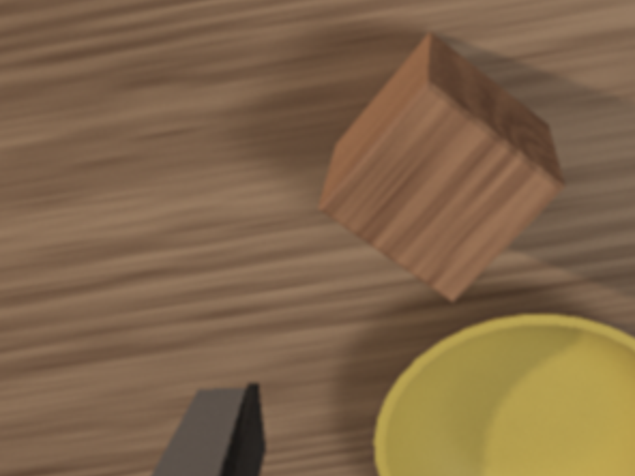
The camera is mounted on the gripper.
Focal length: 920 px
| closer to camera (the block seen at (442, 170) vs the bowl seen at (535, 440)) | the block |
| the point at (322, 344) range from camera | 28 centimeters |
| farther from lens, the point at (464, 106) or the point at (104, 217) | the point at (104, 217) |
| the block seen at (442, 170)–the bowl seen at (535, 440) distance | 12 centimeters |
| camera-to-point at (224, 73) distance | 24 centimeters |
